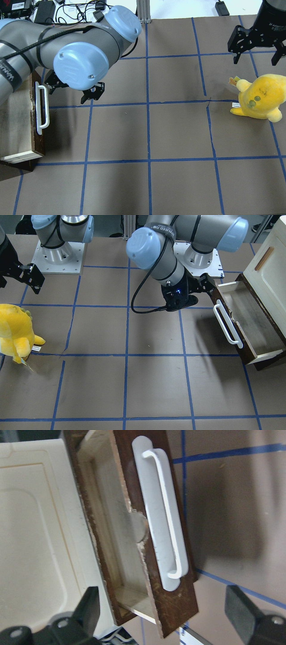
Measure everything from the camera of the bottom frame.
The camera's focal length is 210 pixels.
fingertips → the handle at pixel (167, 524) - 11.6 cm.
